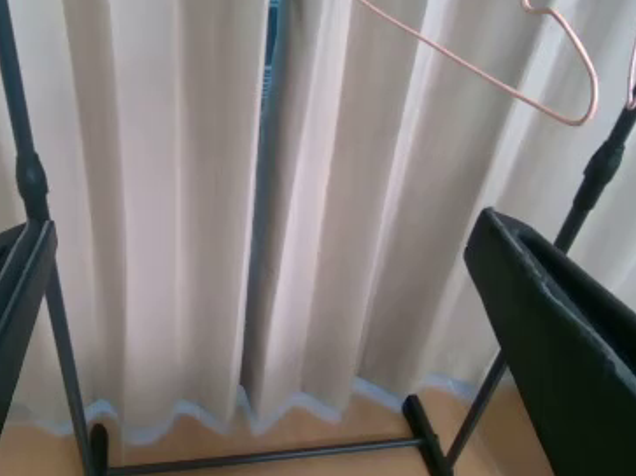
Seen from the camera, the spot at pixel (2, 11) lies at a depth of 19.3 inches.
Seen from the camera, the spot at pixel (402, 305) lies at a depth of 50.0 inches.
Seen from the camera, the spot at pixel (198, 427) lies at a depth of 51.7 inches.
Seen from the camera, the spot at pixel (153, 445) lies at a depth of 49.6 inches.
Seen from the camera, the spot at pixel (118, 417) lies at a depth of 48.1 inches.
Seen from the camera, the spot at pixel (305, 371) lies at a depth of 52.9 inches.
